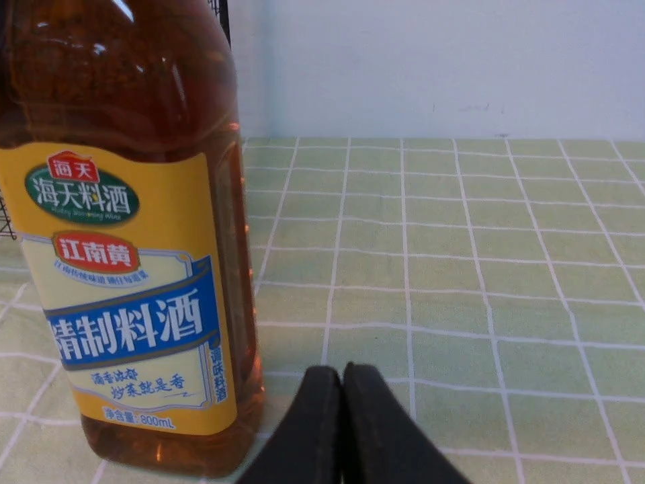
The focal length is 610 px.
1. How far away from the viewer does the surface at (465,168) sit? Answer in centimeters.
approximately 55.0 centimetres
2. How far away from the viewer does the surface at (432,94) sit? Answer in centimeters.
approximately 57.9 centimetres
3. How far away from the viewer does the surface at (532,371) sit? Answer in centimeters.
approximately 34.5 centimetres
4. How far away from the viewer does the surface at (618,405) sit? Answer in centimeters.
approximately 32.5 centimetres
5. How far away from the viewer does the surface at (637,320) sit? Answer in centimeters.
approximately 38.1 centimetres
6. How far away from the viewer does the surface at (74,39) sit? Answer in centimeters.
approximately 17.0 centimetres
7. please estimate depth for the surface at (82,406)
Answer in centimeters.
approximately 25.9 centimetres
